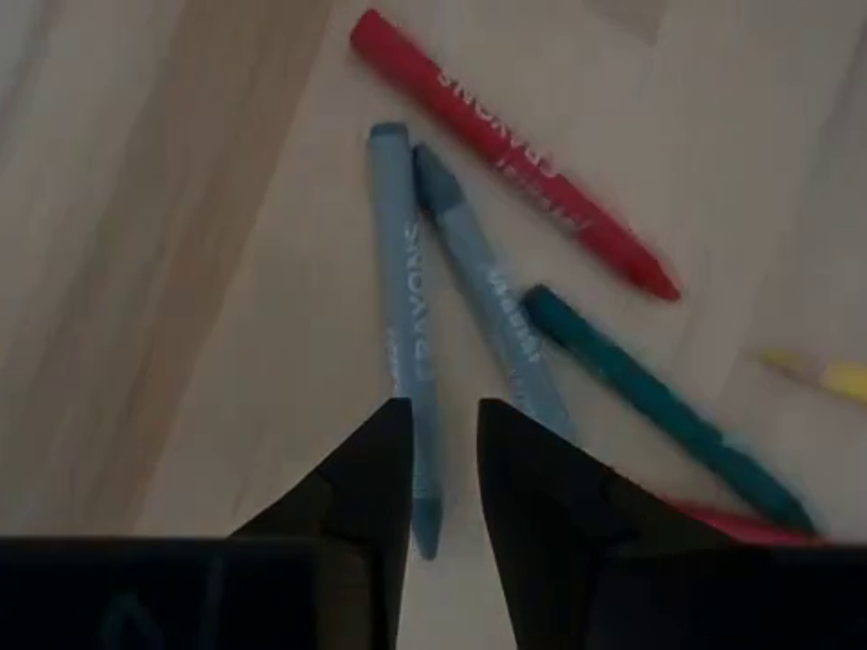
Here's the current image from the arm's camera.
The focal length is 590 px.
Prompt: Scanning this photo from bottom to top, which do you reach first, the grey-blue crayon at x=391, y=156 or the yellow pencil at x=849, y=380?
Response: The yellow pencil.

Prompt: For an arm entering from the left edge of the camera's view, which of the yellow pencil at x=849, y=380 or the grey-blue crayon at x=391, y=156 is first in line?
Response: The grey-blue crayon.

Prompt: With y measured downward from the top of the image, whose center has the lower y number, the yellow pencil at x=849, y=380 or the grey-blue crayon at x=391, y=156?
Response: The grey-blue crayon.

Prompt: Would a person facing the camera see the yellow pencil at x=849, y=380 to the left of the red crayon at x=383, y=46?
Response: Yes.

